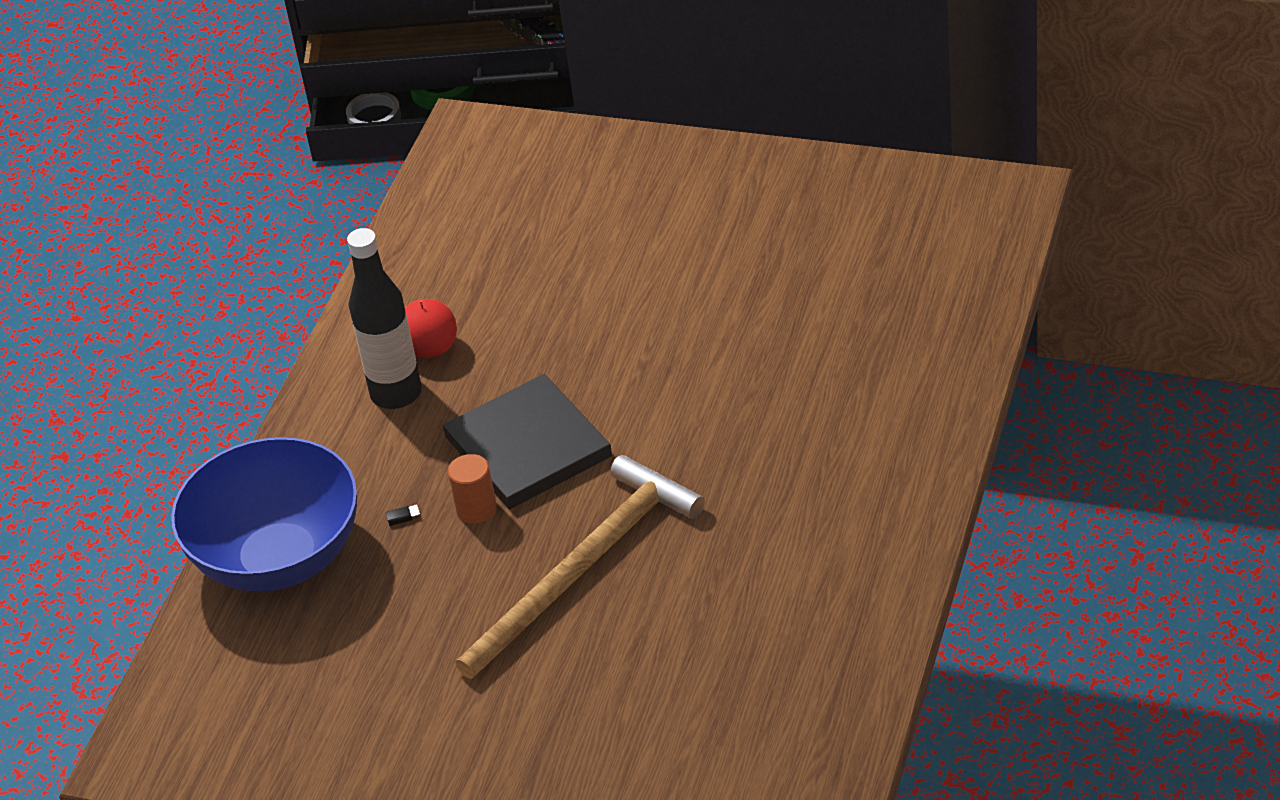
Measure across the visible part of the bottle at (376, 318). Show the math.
Physical size ≈ 5.8 cm
Opposite edges: (353, 324), (405, 312)
Size in pixels = √((405 - 353)² + (324 - 312)²) = 53 px
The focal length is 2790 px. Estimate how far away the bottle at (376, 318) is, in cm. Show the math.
Distance = focal length × physical size / size in pixels = 2790 × 5.8 / 53 = 305.3 cm
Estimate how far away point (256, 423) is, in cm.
437.4
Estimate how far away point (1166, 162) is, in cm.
396.1
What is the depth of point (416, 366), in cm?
314.2
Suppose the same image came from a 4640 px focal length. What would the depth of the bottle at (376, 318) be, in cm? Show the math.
Distance = focal length × physical size / size in pixels = 4640 × 5.8 / 53 = 507.8 cm
